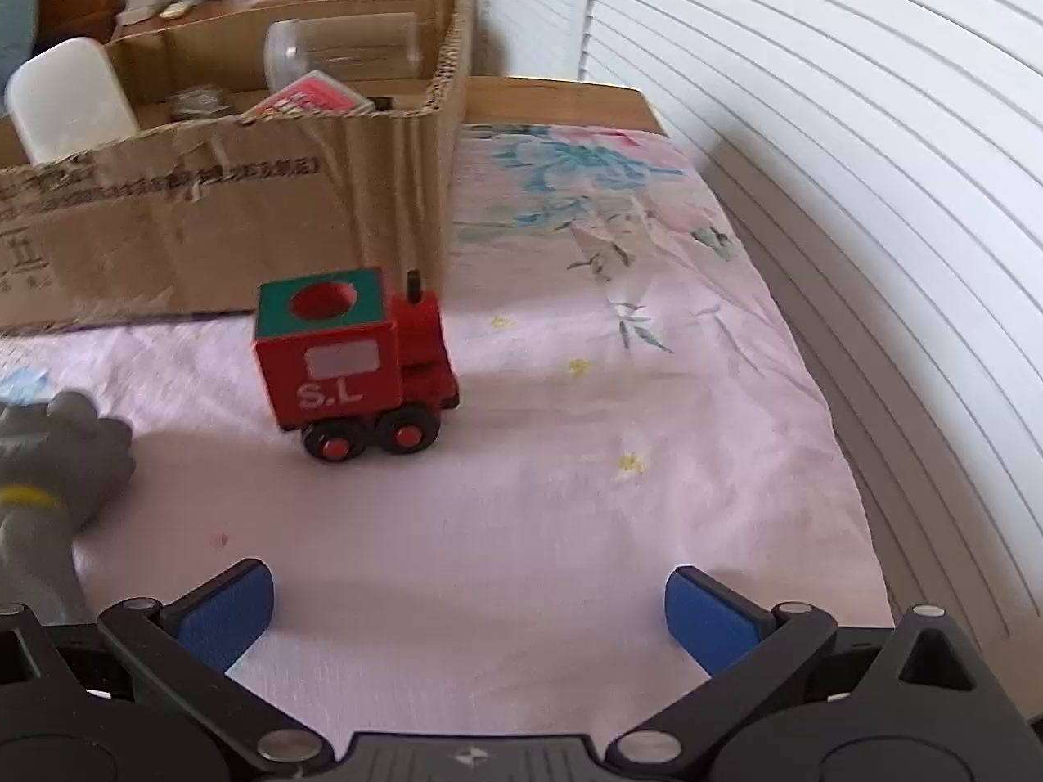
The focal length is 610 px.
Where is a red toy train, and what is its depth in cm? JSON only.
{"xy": [352, 360], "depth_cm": 15.1}
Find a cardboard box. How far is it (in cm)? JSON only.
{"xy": [175, 220], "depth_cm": 18.0}
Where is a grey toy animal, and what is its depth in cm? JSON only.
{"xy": [43, 463], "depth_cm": 13.4}
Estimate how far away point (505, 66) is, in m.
1.136
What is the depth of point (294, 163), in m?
0.167
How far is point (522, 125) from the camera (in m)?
0.328
